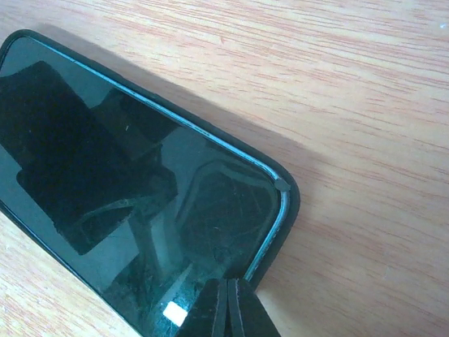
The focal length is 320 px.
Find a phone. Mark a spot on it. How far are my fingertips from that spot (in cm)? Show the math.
Where the fingertips would meet: pixel (225, 295), depth ≈ 9.5 cm
Phone: pixel (153, 203), depth ≈ 11.2 cm
Forward = object depth − fingertip depth = 11.2 − 9.5 = 1.7 cm
Right of the fingertips ≈ -2.5 cm
Down from the fingertips ≈ -2.7 cm
Distance = √(forward² + right² + down²) = √(1.7² + (-2.5)² + (-2.7)²) = 4.1 cm
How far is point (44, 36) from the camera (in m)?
0.139
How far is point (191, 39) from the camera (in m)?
0.124
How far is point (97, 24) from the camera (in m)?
0.140
